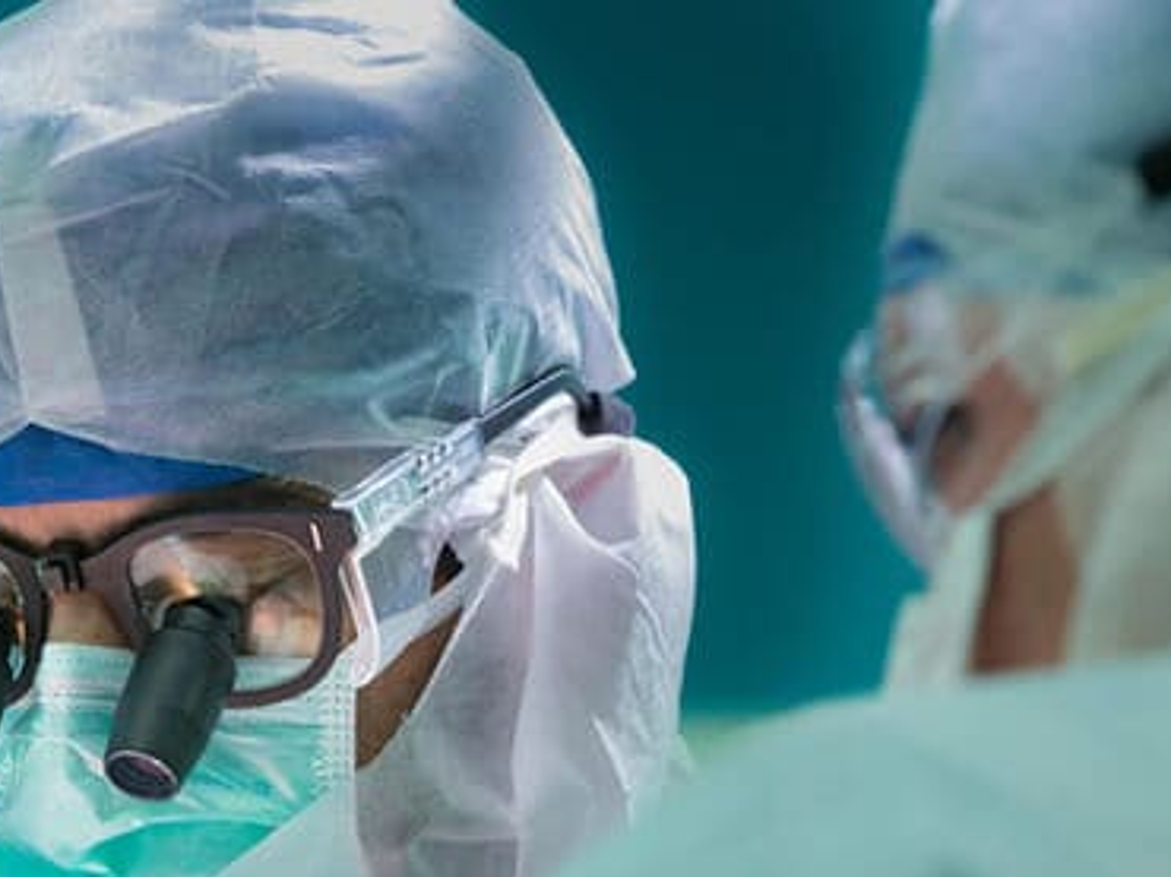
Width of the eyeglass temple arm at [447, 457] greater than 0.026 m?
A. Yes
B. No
B. No
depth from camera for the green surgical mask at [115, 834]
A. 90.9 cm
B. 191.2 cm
A. 90.9 cm
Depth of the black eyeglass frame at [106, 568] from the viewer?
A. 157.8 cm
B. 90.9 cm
B. 90.9 cm
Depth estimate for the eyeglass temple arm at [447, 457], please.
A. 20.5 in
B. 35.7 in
B. 35.7 in
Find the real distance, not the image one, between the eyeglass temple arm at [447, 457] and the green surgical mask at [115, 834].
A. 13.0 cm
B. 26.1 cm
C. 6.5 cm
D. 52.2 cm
A. 13.0 cm
